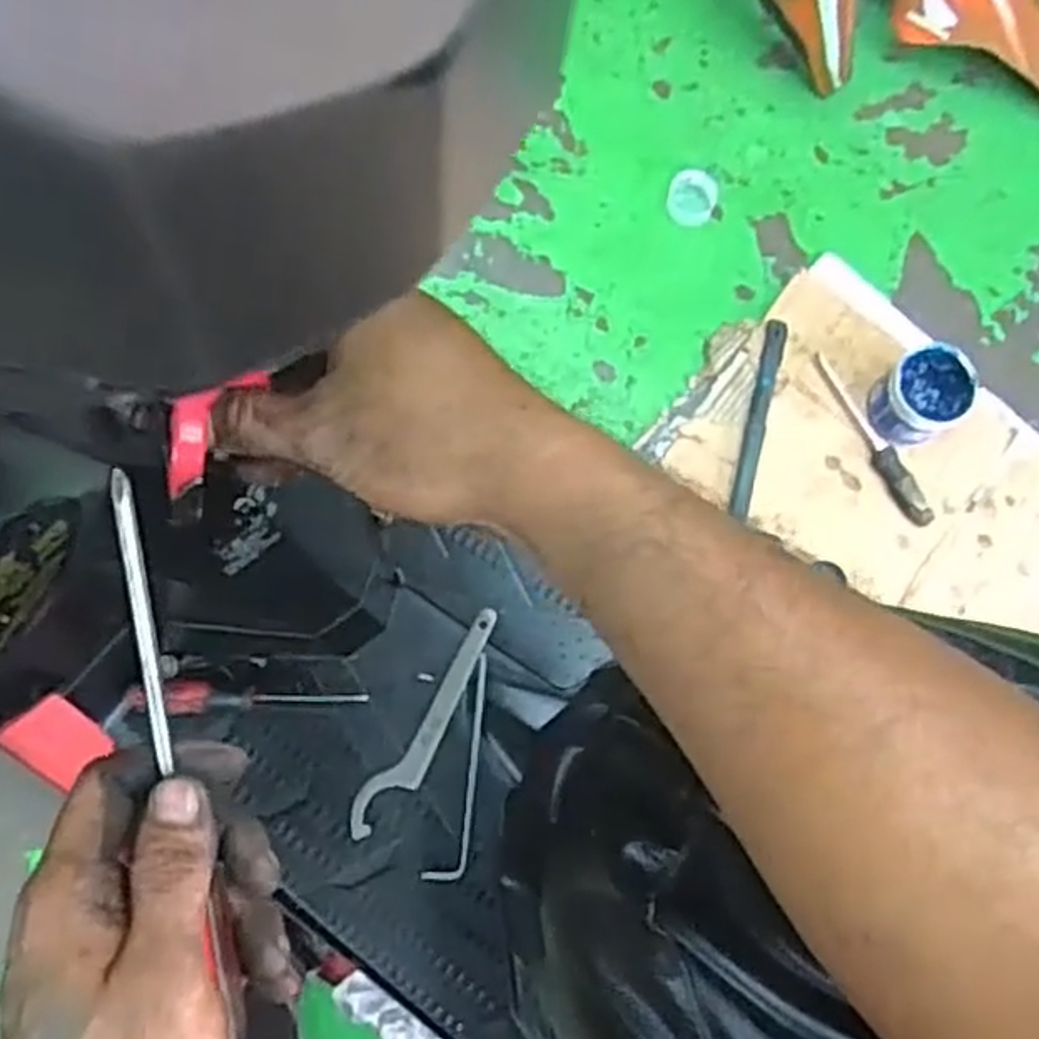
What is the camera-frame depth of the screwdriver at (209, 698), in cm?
71.8
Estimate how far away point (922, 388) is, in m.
1.192
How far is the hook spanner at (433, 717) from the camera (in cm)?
72.3
